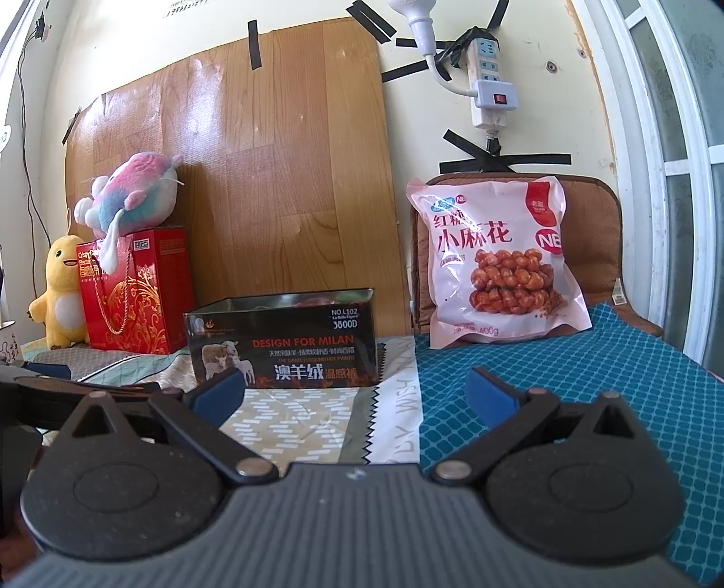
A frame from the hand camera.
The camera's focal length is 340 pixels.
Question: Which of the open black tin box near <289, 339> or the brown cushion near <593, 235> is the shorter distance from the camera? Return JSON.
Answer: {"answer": "open black tin box"}

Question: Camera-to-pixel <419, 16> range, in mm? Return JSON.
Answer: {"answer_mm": 322}

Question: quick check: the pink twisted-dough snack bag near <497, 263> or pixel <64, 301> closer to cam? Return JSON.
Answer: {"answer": "pink twisted-dough snack bag near <497, 263>"}

